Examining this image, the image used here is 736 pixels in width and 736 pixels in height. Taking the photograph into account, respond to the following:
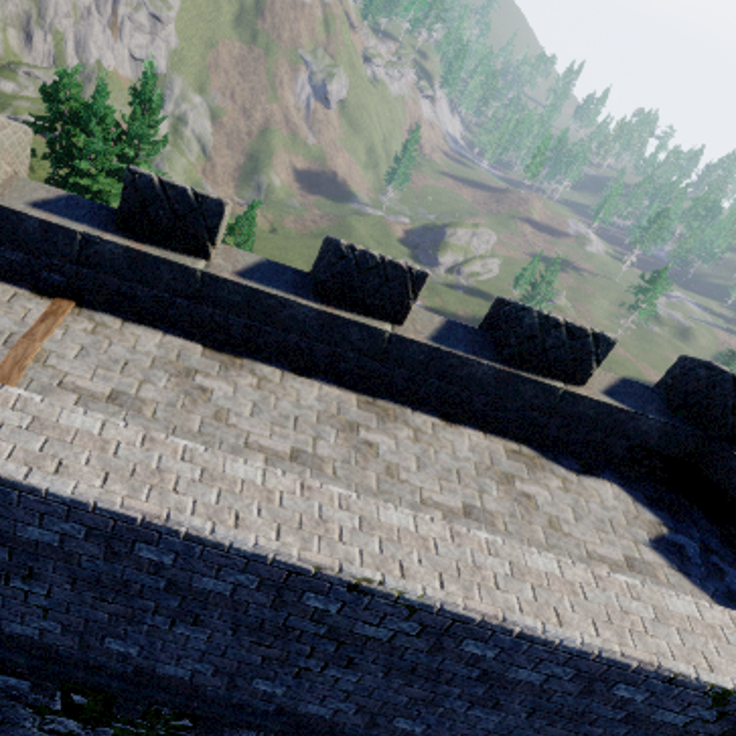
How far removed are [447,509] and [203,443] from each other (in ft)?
10.3

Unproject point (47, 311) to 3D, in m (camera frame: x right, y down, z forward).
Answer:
(-4.18, -0.74, 7.97)

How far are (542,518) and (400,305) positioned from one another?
336 centimetres

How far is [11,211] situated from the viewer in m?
7.66

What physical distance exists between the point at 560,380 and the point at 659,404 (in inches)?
71.3

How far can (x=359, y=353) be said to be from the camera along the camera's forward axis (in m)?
9.20

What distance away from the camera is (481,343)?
9.80 meters

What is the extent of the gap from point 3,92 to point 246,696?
77.1 meters

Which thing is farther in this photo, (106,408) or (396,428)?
(396,428)

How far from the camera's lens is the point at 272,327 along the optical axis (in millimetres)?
8876

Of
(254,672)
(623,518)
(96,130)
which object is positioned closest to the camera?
(254,672)

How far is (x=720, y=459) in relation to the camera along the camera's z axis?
1033 centimetres

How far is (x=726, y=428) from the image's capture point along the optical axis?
33.9ft

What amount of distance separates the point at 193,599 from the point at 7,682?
3730 millimetres

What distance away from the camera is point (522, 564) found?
21.4 feet

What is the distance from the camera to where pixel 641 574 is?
887 centimetres

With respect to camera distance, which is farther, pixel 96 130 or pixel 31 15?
pixel 31 15

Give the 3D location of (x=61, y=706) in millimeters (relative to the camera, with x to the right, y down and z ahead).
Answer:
(-3806, 4185, 7815)

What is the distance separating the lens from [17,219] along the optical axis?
304 inches

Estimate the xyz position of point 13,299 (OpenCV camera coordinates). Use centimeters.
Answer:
(-464, -90, 793)

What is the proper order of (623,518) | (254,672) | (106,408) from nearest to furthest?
1. (254,672)
2. (106,408)
3. (623,518)

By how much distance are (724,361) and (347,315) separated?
86.1 meters
